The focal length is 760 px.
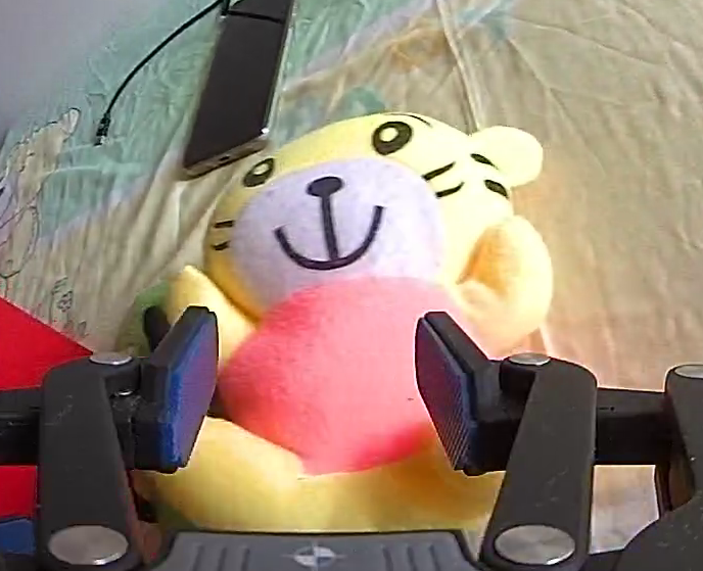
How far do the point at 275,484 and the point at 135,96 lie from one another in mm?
471

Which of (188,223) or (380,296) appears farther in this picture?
(188,223)

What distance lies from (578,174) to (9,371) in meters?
0.273

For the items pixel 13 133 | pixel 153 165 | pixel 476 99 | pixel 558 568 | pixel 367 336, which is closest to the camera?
pixel 558 568

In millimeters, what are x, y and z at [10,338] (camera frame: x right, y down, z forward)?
(-165, 31, 348)

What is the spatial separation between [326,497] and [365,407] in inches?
1.20

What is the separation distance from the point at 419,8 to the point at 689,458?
1.296ft

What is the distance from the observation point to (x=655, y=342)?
0.250 meters

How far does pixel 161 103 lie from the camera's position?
0.571 m

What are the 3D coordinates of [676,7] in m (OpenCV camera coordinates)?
(0.148, -0.119, 0.304)

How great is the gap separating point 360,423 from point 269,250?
2.90 inches

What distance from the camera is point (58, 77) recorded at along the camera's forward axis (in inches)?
29.98

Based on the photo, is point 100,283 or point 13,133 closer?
point 100,283

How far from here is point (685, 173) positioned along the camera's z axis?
0.271 meters

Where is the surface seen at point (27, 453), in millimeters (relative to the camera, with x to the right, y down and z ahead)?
(-41, 23, 92)

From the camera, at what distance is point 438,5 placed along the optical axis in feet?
1.362

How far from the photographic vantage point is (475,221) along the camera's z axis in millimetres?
269

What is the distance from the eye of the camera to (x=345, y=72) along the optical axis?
0.435 meters

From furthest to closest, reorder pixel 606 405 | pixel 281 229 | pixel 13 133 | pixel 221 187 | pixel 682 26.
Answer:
1. pixel 13 133
2. pixel 221 187
3. pixel 682 26
4. pixel 281 229
5. pixel 606 405

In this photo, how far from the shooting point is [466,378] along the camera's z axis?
0.113 m

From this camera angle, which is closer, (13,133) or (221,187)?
(221,187)

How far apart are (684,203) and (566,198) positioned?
52mm

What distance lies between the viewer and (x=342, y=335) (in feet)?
0.802
